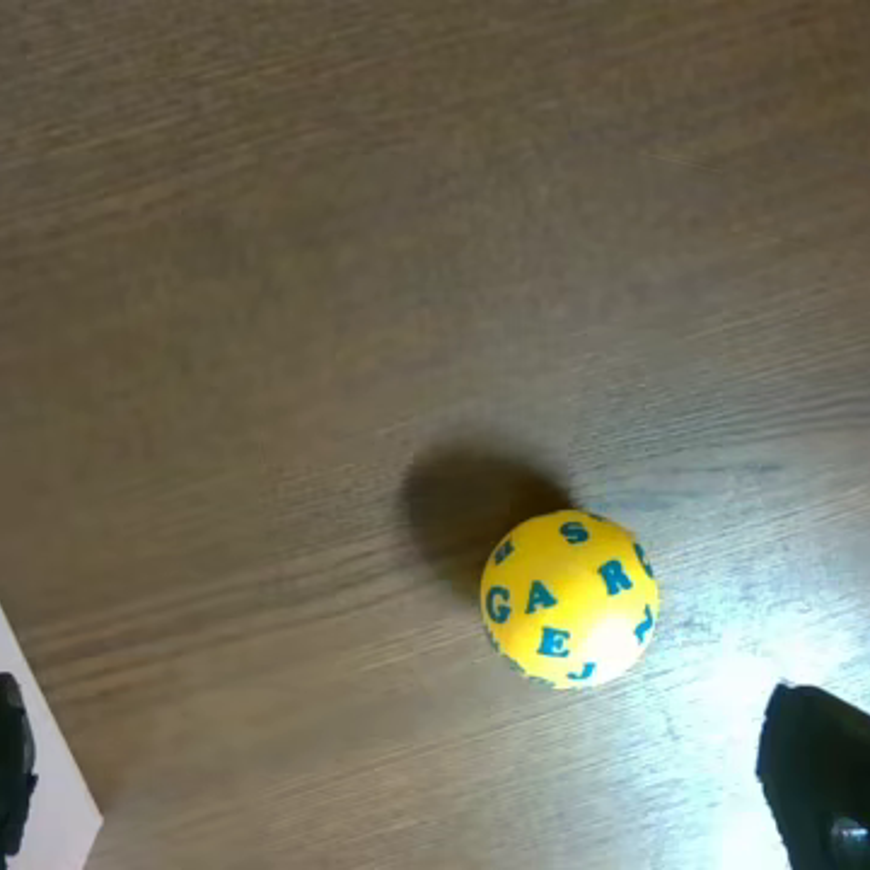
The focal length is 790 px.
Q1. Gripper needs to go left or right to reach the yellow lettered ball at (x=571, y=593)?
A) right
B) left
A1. A) right

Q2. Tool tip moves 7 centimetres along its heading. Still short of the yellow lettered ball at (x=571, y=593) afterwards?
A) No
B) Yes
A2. B) Yes

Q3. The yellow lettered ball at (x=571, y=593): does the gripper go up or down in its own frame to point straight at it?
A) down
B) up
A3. A) down

